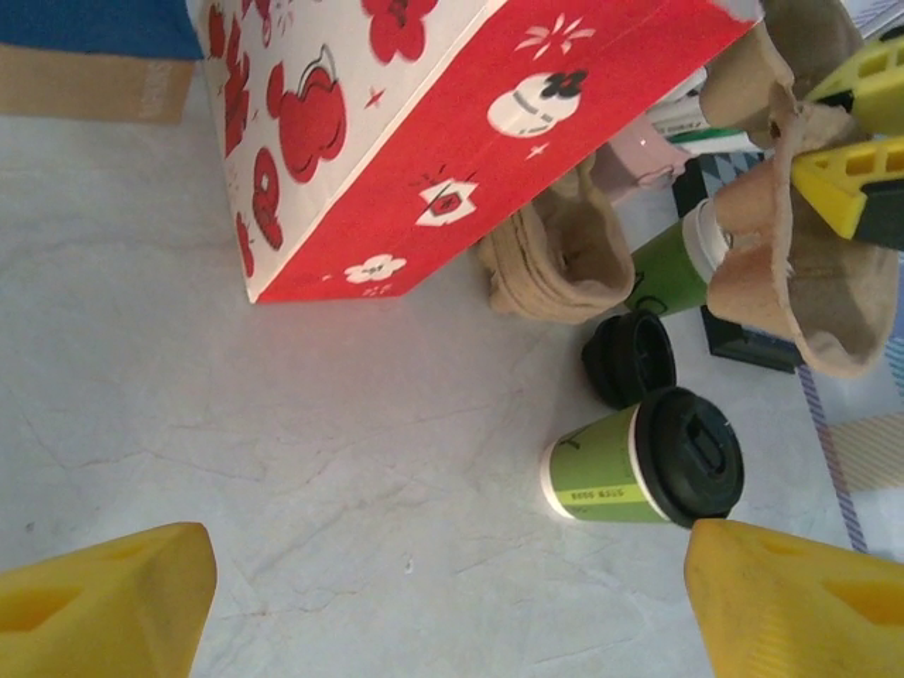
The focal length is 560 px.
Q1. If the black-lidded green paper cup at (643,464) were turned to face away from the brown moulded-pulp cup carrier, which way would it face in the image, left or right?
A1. left

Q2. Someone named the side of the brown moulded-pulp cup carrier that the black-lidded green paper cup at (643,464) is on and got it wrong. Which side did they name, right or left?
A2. right

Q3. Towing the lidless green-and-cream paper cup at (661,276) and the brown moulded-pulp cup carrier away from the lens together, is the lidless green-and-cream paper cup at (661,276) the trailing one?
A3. no

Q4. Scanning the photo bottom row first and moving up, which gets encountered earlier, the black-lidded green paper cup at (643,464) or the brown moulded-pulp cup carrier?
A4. the black-lidded green paper cup

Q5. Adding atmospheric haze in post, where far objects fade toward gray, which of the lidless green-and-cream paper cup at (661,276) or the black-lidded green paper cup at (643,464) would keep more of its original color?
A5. the black-lidded green paper cup

